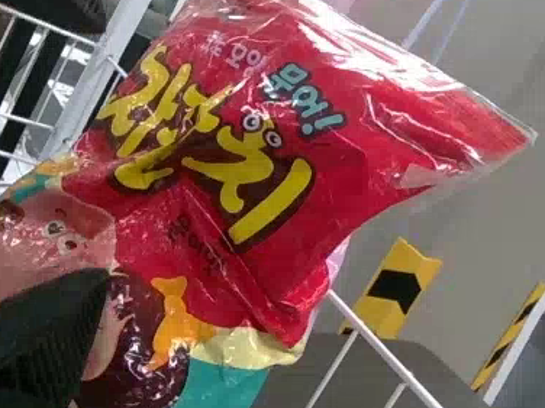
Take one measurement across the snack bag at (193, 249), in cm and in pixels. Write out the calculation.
Physical span ≈ 12.0 cm
Edges: (79, 139), (300, 352)
Span in pixels = √((300 - 79)² + (352 - 139)²) = 307 px
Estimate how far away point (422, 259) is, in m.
1.417
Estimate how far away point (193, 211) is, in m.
0.192
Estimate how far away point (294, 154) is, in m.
0.182
